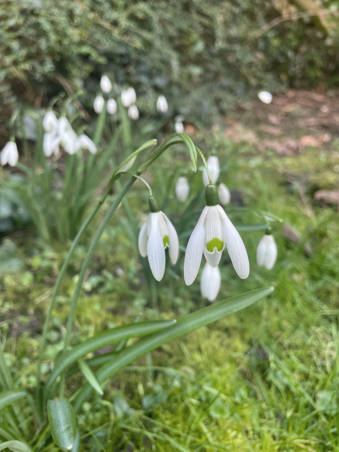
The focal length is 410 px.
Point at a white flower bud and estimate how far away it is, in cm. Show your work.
Location: (212, 170)
Endpoints: (207, 185), (215, 155)
Size in the image = sqrt((215 - 207)^2 + (185 - 155)^2) = 31 px
True size ≈ 1.7 cm
Distance = focal length * true size / size in the image = 410 * 1.7 / 31 = 22.5 cm
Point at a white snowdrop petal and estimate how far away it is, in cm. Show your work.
Location: (194, 250)
Endpoints: (187, 285), (204, 207)
Size in the image = sqrt((204 - 187)^2 + (285 - 207)^2) = 80 px
True size ≈ 2.5 cm
Distance = focal length * true size / size in the image = 410 * 2.5 / 80 = 12.8 cm
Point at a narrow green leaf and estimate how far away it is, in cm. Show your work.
Location: (171, 334)
Endpoints: (75, 399), (272, 287)
Size in the image = sqrt((272 - 75)^2 + (399 - 287)^2) = 227 px
True size ≈ 8.8 cm
Distance = focal length * true size / size in the image = 410 * 8.8 / 227 = 15.9 cm
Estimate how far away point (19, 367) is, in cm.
21.3
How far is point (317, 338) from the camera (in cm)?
23.2
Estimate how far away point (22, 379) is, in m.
0.202
